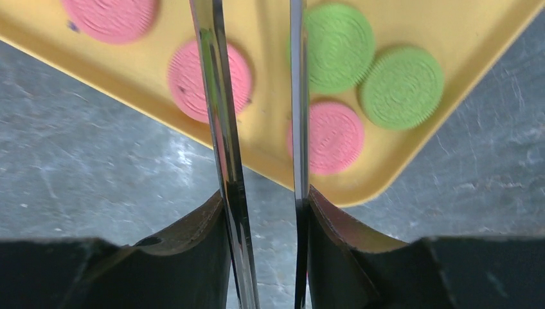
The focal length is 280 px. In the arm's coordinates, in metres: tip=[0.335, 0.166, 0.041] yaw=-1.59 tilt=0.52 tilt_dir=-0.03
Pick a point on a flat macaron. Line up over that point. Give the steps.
Flat macaron: at (324, 137)
Spot straight below the gripper: (267, 176)
Offset right in the picture ≈ 0.034 m
Offset up in the picture ≈ 0.022 m
Picture right, in the arm's axes = (cos(yaw), sin(yaw)) = (cos(-1.59), sin(-1.59)) = (-0.019, -1.000)
Picture up, in the arm's axes = (-sin(yaw), cos(yaw)) = (1.000, -0.019)
Move = offset right × picture right + offset up × picture up = 0.034 × (-0.019, -1.000) + 0.022 × (1.000, -0.019) = (0.021, -0.034) m
Goal = tip + move = (0.335, 0.166) + (0.021, -0.034) = (0.356, 0.132) m
Length of the move = √(0.021² + (-0.034)²) = 0.040 m
Lined up before the move (within 0.02 m)? 0.040 ≥ 0.02, so no
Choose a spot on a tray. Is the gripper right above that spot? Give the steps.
Tray: at (263, 77)
Spot straight below the gripper: (267, 176)
Offset right in the picture ≈ -0.001 m
Offset up in the picture ≈ 0.055 m
Picture right, in the arm's axes = (cos(yaw), sin(yaw)) = (cos(-1.59), sin(-1.59)) = (-0.019, -1.000)
Picture up, in the arm's axes = (-sin(yaw), cos(yaw)) = (1.000, -0.019)
Move = offset right × picture right + offset up × picture up = -0.001 × (-0.019, -1.000) + 0.055 × (1.000, -0.019) = (0.055, 0.000) m
Goal = tip + move = (0.335, 0.166) + (0.055, 0.000) = (0.390, 0.166) m
Length of the move = √(0.055² + 0.000²) = 0.055 m
Lined up (within 0.02 m)? 0.055 ≥ 0.02, so no
